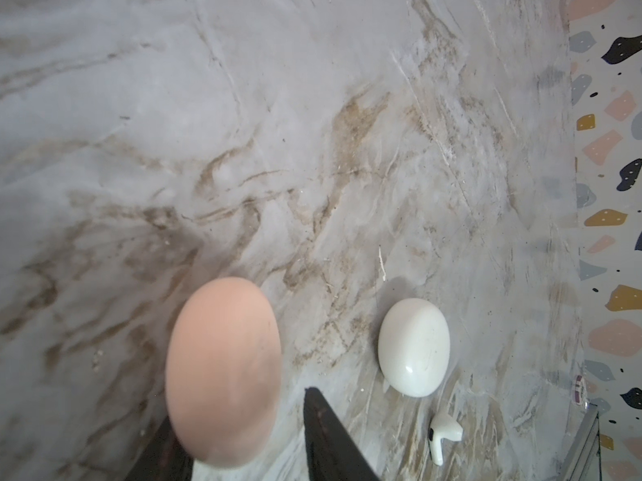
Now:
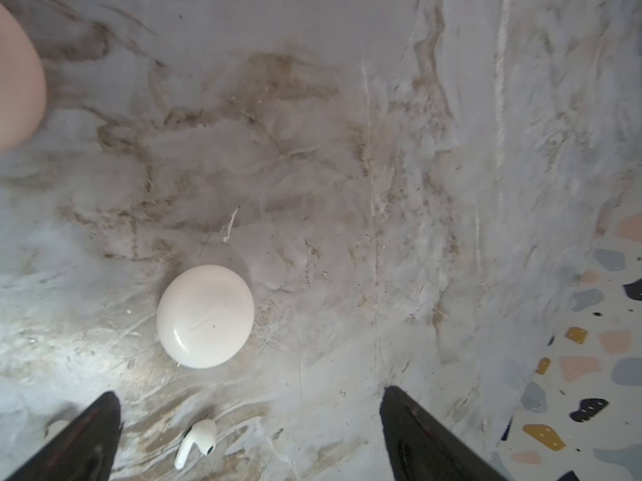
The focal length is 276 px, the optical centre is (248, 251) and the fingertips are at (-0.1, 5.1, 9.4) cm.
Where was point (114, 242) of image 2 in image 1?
[331, 350]
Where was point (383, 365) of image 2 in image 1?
[500, 267]
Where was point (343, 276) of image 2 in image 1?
[453, 228]
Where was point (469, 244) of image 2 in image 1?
[504, 123]
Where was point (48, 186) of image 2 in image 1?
[281, 353]
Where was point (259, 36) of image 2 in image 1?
[330, 103]
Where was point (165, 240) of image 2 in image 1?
[355, 317]
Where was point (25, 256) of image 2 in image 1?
[293, 416]
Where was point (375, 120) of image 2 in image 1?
[417, 91]
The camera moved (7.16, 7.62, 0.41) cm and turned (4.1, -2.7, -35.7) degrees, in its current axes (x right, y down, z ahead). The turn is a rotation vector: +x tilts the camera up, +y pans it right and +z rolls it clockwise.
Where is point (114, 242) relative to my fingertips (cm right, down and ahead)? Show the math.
In image 1: (331, 350)
Lens distortion: small
With the camera's turn undone = (331, 350) rotated by (-4.1, 2.7, 35.7) degrees = (264, 408)
Parallax in y = 408 - 242 = 166 px
Pixels from centre = 408 - 251 = 157 px
Depth = (focal length * move down - pixels from centre * move ahead) / parallax = (276 * 7.62 - 157 * 0.41) / 166 = (2103.12 - 64.37) / 166 = 2038.75 / 166 = 12.3 cm
Right of the camera = (x - centre x) * depth / focal length = (114 - 248) * 12.3 / 276 = -6.0 cm
Down from the camera = (y - centre y) * depth / focal length = (242 - 251) * 12.3 / 276 = -0.4 cm
From the fingertips = (right, down, depth) - fingertips = (-6.0, -0.4, 12.3) - (-0.1, 5.1, 9.4) = (-5.9, -5.5, 2.9) cm
Between the fingers? no
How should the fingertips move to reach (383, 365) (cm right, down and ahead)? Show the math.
In image 1: (500, 267)
Lens distortion: small
With the camera's turn undone = (500, 267) rotated by (-4.1, 2.7, 35.7) degrees = (464, 446)
Parallax in x = 464 - 383 = 81 px
Pixels from centre = 464 - 248 = 216 px
Depth = (focal length * move right - pixels from centre * move ahead) / parallax = (276 * 7.16 - 216 * 0.41) / 81 = (1976.16 - 88.56) / 81 = 1887.6 / 81 = 23.3 cm
Right of the camera ≈ 11.4 cm
Down from the camera ≈ 9.0 cm
From the fingertips = (right, down, depth) - fingertips = (11.4, 9.0, 23.3) - (-0.1, 5.1, 9.4) = (11.5, 3.9, 13.9) cm
Between the fingers? no
